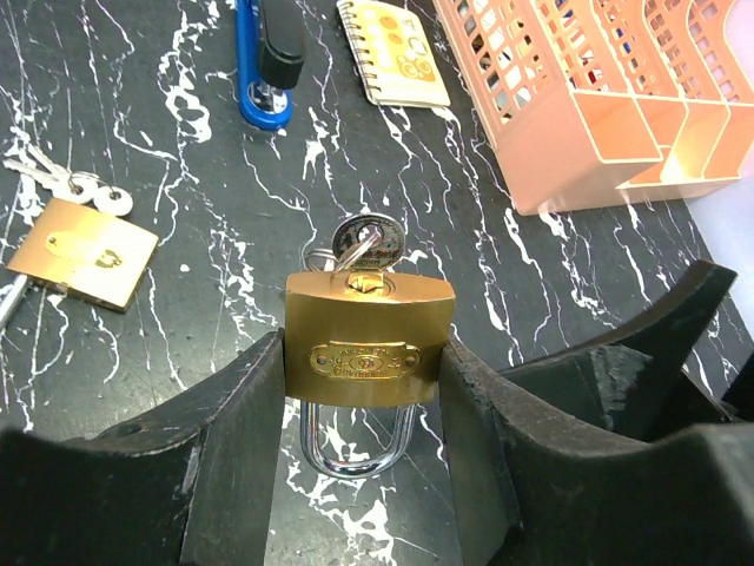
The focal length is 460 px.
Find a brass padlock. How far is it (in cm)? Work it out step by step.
Pixel: (368, 329)
Opposite edges: (285, 346), (443, 346)
Size in the image = 443 - 285 = 158 px
Actual size ≈ 4.6 cm
Depth = focal length · actual size / size in the image = 460 · 4.6 / 158 = 13.4 cm
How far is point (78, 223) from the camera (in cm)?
23.9
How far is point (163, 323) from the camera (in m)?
0.256
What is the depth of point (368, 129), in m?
0.367
